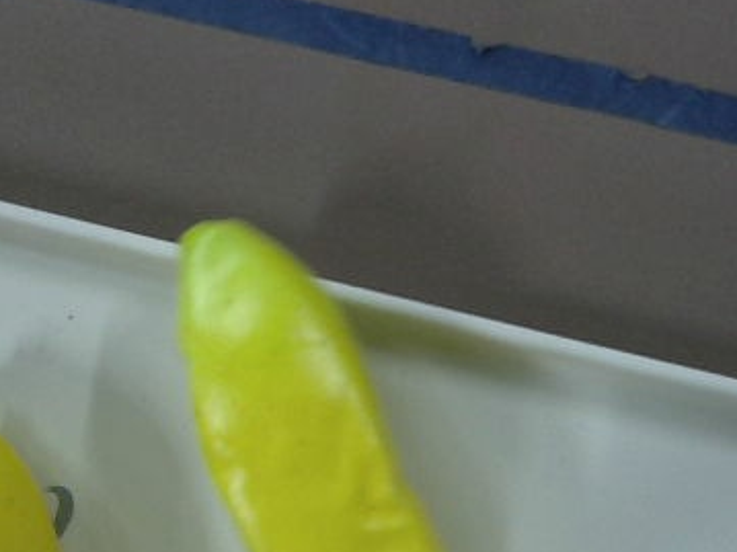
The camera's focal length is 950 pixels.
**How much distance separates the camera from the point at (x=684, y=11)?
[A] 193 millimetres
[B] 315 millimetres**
A

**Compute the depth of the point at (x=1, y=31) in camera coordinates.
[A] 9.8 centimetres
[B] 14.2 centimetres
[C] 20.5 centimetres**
C

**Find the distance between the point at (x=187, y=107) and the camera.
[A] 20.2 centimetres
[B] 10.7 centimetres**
A

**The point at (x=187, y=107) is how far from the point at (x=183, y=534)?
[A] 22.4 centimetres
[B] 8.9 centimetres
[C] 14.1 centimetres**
B

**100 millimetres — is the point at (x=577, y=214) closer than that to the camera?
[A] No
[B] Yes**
A

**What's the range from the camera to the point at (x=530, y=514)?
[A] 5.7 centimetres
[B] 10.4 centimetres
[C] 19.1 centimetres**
C

